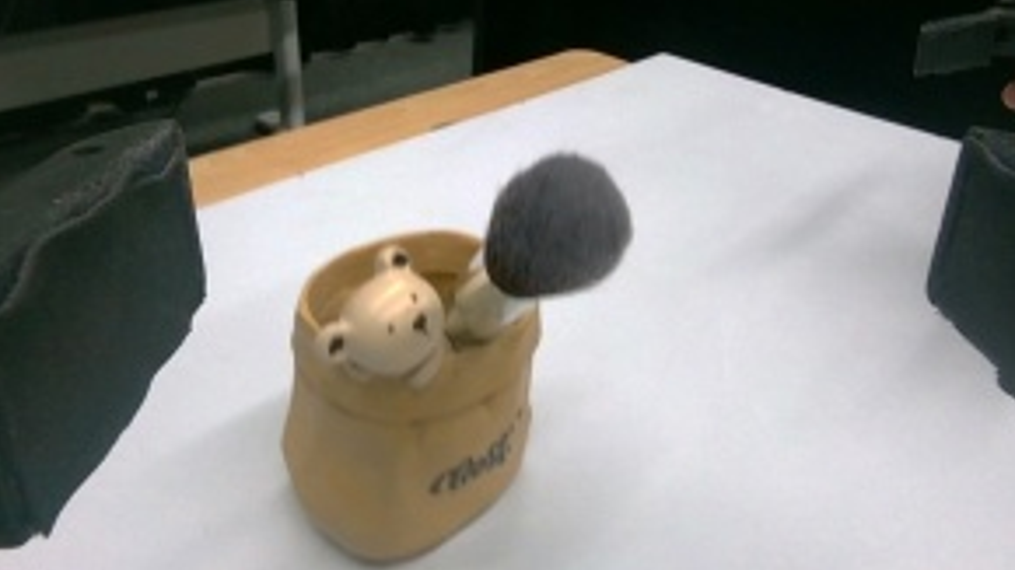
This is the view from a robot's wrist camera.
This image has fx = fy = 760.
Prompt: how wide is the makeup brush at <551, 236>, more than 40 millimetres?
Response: nope

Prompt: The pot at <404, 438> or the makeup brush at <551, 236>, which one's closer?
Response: the makeup brush

